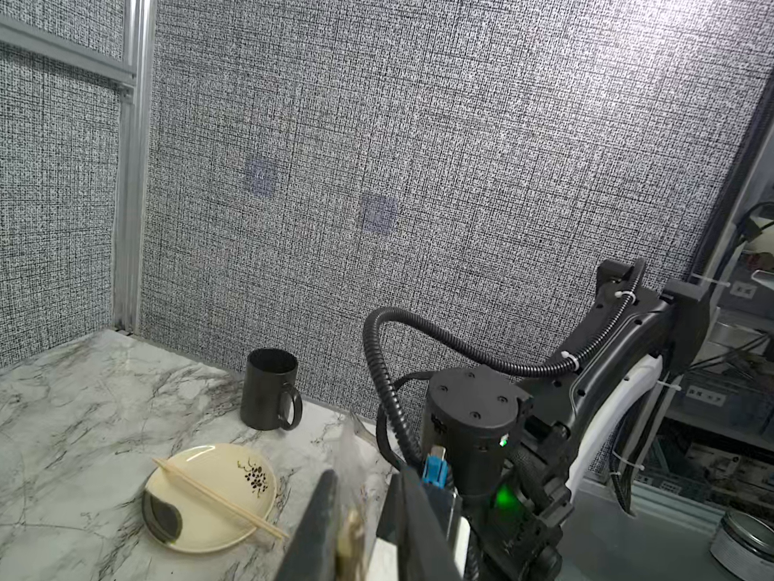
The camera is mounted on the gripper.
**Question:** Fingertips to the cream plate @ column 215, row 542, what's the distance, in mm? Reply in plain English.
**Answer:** The cream plate @ column 215, row 542 is located 404 mm from the end effector's fingertips.

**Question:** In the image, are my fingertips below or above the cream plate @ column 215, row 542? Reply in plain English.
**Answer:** In the image, the fingertips are above the cream plate @ column 215, row 542.

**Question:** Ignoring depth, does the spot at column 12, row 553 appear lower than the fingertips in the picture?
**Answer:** Yes.

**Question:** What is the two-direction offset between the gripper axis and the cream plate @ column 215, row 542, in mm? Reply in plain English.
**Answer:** Aligning the claw with the cream plate @ column 215, row 542 in the tool frame takes 157 mm left and 330 mm down.

